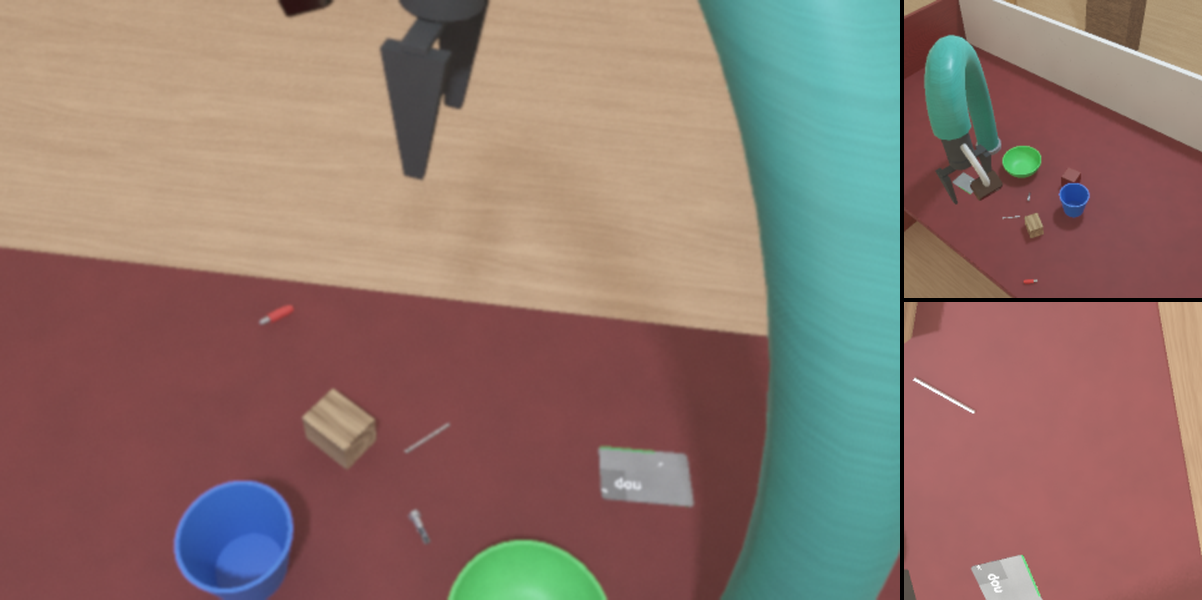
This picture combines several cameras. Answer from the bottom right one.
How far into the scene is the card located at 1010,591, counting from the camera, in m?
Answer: It's 0.48 m away.
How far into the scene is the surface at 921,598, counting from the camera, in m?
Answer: It's 0.49 m away.
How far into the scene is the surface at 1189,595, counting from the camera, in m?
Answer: It's 0.48 m away.
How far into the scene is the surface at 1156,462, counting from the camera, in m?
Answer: It's 0.41 m away.
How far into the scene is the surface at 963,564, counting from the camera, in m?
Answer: It's 0.47 m away.
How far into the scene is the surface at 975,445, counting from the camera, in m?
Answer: It's 0.42 m away.
